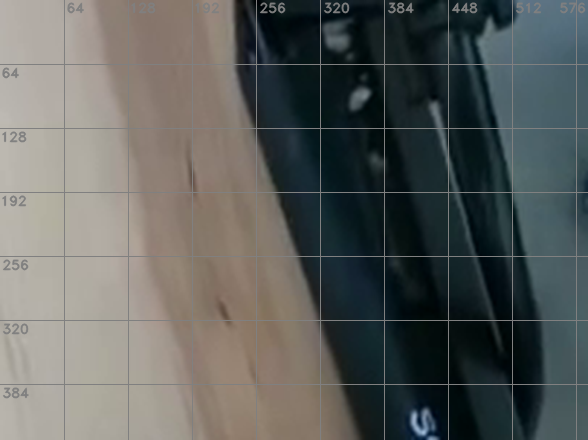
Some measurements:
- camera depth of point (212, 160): 5.2 in
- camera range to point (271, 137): 5.2 in
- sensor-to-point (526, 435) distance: 4.9 in
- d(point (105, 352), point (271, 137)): 1.5 in
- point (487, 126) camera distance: 4.6 in
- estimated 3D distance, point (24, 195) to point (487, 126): 2.4 in
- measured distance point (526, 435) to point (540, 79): 35.4 in
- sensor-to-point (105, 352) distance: 4.8 in
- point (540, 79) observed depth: 38.6 in
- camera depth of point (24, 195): 5.1 in
